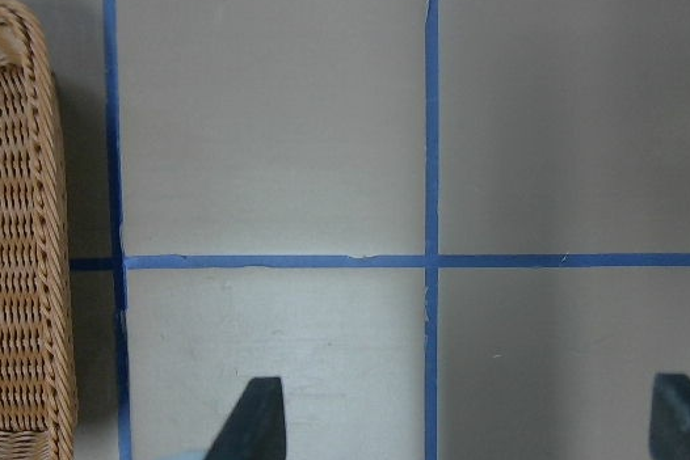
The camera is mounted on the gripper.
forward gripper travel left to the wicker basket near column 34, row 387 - 28 centimetres
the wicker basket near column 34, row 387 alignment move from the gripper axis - left by 31 centimetres / down by 13 centimetres
